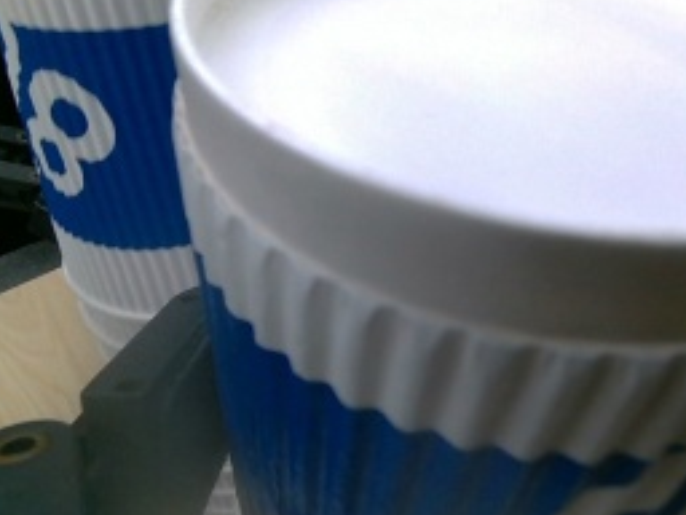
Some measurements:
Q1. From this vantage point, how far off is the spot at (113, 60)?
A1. ~132 millimeters

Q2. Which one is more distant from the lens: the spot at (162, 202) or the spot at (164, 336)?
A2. the spot at (162, 202)

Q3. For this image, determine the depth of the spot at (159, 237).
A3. ~153 millimeters

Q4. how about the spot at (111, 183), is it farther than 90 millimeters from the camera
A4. yes

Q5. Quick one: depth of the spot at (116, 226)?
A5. ~152 millimeters

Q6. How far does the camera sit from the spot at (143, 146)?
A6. ~142 millimeters

